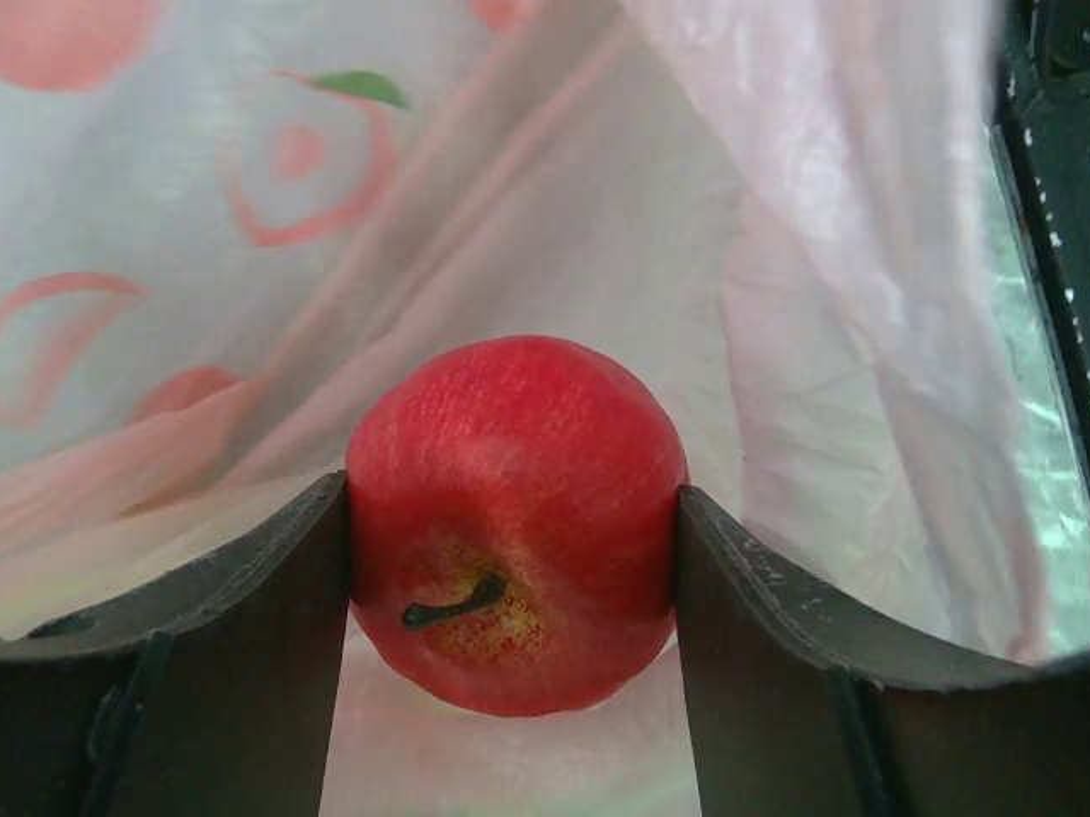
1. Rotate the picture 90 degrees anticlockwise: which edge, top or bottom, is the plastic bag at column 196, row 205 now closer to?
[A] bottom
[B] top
A
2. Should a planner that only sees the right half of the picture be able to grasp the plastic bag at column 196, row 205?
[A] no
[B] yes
A
